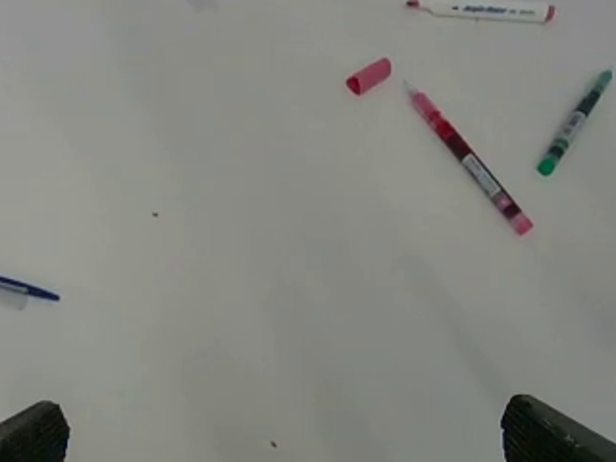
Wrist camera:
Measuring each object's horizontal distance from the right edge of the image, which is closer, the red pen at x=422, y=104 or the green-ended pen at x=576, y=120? the green-ended pen
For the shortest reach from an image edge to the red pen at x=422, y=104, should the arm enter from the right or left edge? right
